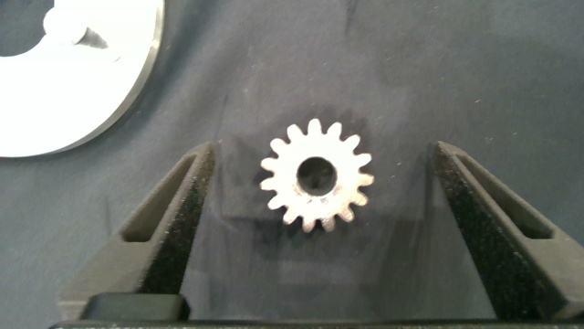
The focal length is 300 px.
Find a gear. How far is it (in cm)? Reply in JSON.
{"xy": [317, 179], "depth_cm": 13.1}
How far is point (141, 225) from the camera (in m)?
0.08
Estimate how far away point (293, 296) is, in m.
0.14
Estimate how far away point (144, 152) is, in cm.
13.8
